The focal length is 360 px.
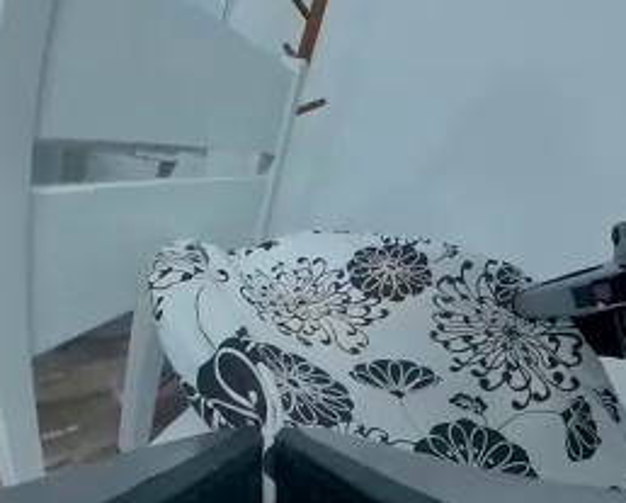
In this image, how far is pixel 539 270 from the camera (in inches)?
35.67

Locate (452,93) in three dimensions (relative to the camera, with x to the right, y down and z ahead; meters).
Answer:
(0.397, -0.437, 0.967)

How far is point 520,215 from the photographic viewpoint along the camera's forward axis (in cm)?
91.5

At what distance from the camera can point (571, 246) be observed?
0.85m

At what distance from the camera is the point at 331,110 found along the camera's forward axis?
1.18 m

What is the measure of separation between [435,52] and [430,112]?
178 mm

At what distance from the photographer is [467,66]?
933mm

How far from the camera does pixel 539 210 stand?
2.907 ft

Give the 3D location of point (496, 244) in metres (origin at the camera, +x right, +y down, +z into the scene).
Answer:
(0.496, -0.019, 0.960)

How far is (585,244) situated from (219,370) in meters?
1.00

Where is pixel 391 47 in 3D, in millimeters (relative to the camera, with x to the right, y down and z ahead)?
(253, -618, 1037)

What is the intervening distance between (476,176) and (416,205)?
190mm

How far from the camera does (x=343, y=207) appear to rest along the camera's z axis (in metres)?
1.20

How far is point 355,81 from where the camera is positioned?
1117mm

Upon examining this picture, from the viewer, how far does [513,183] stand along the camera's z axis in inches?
36.05
